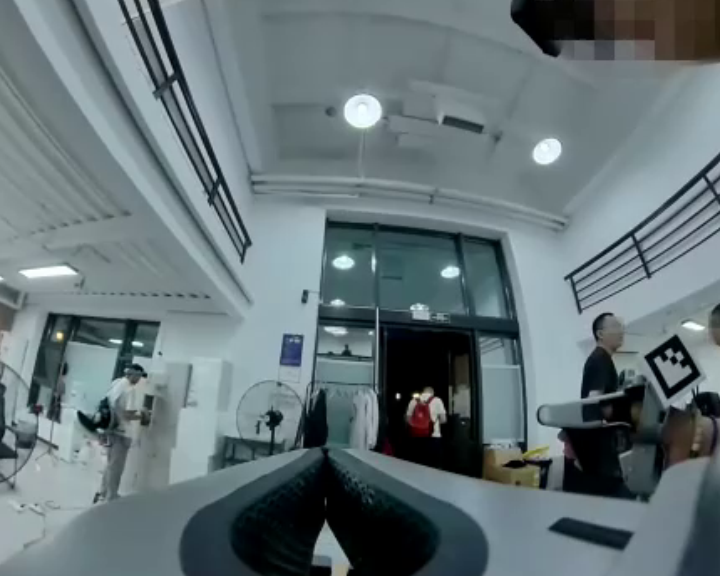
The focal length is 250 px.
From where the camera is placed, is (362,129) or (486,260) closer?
(362,129)

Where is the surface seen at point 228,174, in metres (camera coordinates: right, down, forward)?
(-1.867, -1.730, 3.354)

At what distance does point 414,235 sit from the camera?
5238 mm

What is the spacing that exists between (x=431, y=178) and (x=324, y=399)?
4.69m

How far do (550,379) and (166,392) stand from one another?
608.9cm

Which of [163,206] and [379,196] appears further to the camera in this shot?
[379,196]

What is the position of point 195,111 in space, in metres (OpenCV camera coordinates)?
(-1.606, -1.909, 2.084)

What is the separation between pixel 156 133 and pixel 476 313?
511.3cm

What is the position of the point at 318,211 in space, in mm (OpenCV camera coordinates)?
(-739, -1439, 4687)

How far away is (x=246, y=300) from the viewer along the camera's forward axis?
356.7cm

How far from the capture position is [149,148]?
1342mm

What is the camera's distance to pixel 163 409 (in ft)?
7.86

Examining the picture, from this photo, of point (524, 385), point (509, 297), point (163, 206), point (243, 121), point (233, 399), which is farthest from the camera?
point (509, 297)

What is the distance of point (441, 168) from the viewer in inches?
200.56

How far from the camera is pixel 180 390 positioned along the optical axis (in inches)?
100.33

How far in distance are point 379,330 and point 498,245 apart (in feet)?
11.51

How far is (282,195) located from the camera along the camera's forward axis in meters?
4.74

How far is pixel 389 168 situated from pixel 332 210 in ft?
5.01

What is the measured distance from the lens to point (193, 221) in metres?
2.03

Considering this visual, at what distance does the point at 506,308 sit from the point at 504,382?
58.34 inches

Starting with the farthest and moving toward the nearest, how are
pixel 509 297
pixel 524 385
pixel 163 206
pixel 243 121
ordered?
pixel 509 297 > pixel 524 385 > pixel 243 121 > pixel 163 206

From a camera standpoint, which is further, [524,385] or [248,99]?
[524,385]

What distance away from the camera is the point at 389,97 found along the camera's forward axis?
12.867ft
